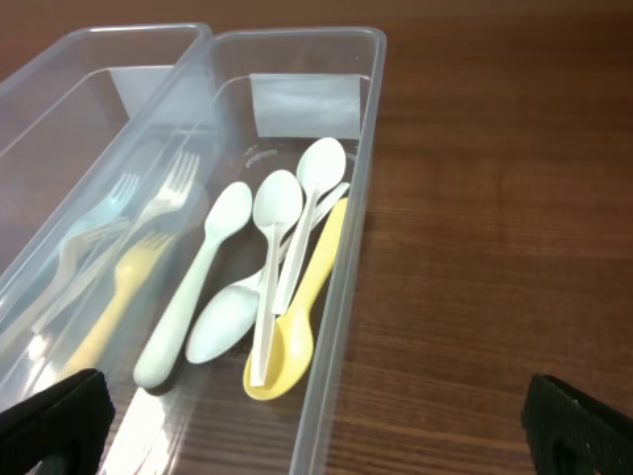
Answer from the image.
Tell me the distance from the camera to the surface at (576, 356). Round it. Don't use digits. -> twenty-three centimetres
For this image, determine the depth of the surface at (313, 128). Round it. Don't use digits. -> thirty-six centimetres
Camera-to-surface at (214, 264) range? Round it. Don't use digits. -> twenty-eight centimetres
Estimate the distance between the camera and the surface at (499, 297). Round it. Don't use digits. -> twenty-five centimetres
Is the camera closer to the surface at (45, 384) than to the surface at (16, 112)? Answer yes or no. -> yes
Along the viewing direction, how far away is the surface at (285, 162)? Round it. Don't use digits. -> thirty-six centimetres
